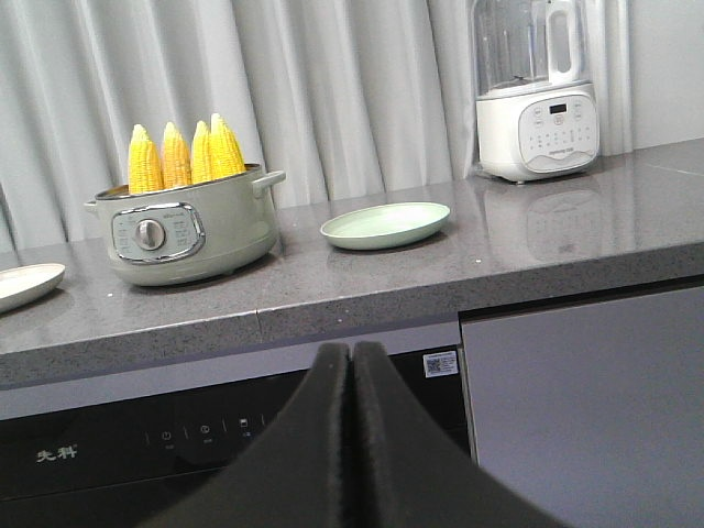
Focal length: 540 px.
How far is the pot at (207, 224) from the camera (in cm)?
73.9
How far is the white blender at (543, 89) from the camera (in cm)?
104.2
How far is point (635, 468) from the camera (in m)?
0.695
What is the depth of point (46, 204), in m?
1.232
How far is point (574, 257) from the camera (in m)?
0.617
